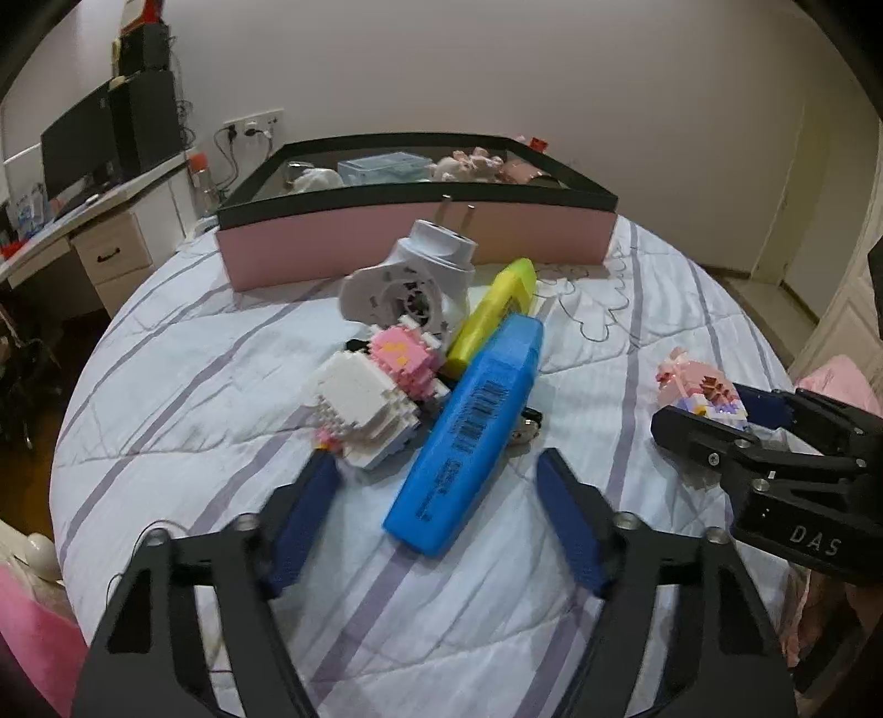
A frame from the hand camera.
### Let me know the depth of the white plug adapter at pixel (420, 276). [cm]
Maybe 13.8 centimeters.

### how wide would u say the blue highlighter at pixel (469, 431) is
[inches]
About 1.0 inches, judging by the image.

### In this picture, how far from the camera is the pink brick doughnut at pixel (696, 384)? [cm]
It's 12.0 centimeters away.

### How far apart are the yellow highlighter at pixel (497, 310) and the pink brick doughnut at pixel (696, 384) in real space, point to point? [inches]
roughly 4.1 inches

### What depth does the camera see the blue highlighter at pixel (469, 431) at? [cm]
Approximately 10.9 centimeters.

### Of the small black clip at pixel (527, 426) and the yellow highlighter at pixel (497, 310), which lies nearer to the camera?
The small black clip is closest.

